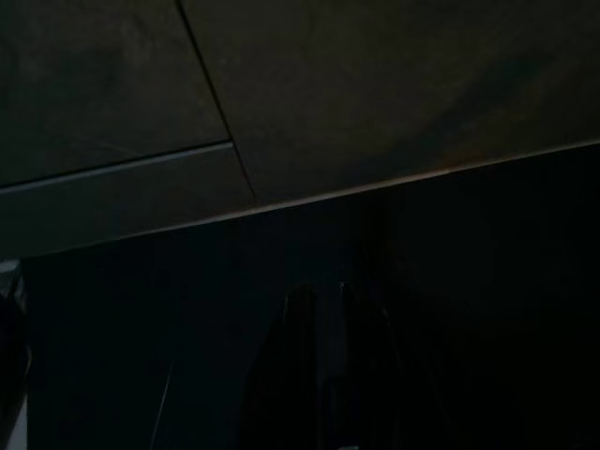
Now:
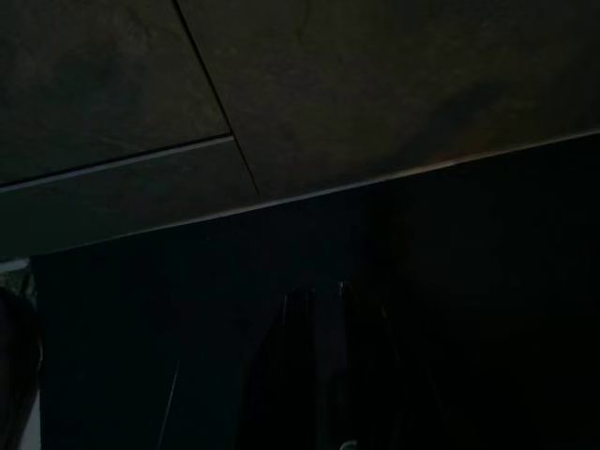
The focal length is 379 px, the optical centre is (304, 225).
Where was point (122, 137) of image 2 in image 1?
[121, 142]
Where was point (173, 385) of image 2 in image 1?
[165, 390]
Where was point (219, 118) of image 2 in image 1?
[220, 125]
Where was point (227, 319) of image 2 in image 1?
[220, 323]
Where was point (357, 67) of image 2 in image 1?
[359, 79]
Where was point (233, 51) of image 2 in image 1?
[238, 60]
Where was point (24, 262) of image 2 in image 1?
[14, 264]
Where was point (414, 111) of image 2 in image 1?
[412, 121]
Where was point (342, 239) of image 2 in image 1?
[337, 245]
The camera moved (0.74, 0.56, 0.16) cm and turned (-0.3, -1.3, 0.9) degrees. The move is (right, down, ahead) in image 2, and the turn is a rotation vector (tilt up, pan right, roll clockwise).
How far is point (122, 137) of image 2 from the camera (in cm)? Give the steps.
Same point in image 1: (121, 142)
Lens distortion: small
Corrected for the turn = (121, 142) rotated by (0.3, 1.3, -0.9) degrees = (130, 144)
Parallax in x = 130 − 122 = 8 px, too small to triangulate
Depth by eye ≈ 35.6 cm
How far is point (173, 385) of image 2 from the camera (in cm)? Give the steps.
Same point in image 1: (165, 390)
Lens distortion: small
Corrected for the turn = (165, 390) rotated by (0.3, 1.3, -0.9) degrees = (178, 388)
Parallax in x = 178 − 173 = 5 px, too small to triangulate
Depth by eye ≈ 71.3 cm
